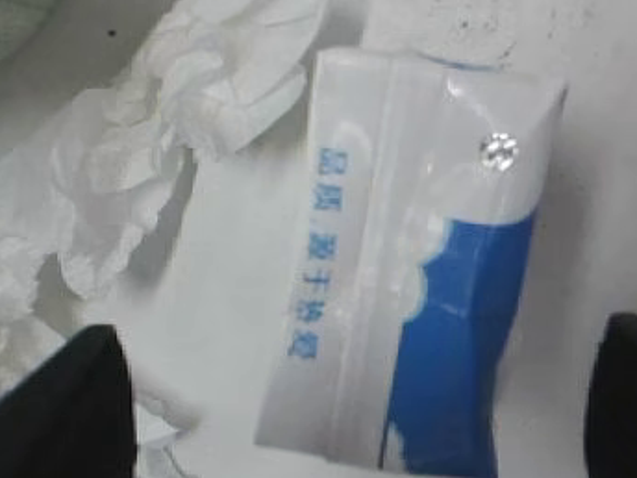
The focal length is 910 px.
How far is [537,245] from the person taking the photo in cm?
23.0

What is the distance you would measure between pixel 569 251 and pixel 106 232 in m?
0.115

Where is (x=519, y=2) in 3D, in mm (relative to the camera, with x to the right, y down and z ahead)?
(51, -60, 225)

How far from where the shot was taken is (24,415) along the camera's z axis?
95 millimetres

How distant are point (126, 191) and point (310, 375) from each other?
0.342ft

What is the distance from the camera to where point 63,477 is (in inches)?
3.91

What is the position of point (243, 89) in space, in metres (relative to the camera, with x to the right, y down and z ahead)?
(-0.017, -0.034, 0.209)

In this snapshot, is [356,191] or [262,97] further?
[262,97]

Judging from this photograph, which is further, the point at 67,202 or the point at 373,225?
the point at 67,202

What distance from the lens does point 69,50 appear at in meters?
0.242

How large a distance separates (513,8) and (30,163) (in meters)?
0.125

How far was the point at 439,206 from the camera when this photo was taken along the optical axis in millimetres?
130

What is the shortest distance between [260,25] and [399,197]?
0.300 ft

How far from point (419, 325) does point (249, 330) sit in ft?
0.383

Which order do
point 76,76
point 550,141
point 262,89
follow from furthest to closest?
point 76,76 → point 262,89 → point 550,141

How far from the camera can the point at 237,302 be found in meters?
0.243

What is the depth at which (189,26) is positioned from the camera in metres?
0.211

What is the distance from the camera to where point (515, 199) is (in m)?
0.128

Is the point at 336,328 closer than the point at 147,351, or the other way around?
the point at 336,328

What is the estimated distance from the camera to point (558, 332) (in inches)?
9.14

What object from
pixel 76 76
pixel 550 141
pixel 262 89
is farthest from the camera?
pixel 76 76

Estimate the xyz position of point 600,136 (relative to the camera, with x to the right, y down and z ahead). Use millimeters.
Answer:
(71, -26, 225)

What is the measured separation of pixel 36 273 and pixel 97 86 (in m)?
0.052
